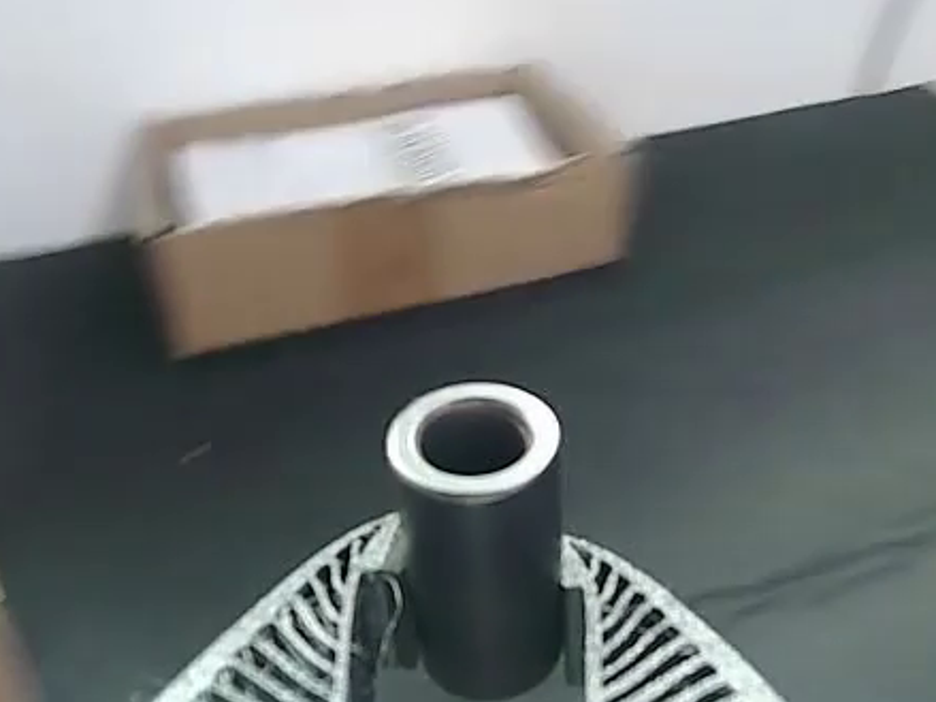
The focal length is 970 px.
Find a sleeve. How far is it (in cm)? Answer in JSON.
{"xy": [476, 515], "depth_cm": 10.5}
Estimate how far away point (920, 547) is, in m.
0.281
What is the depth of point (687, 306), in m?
0.385
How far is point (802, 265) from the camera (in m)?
0.406
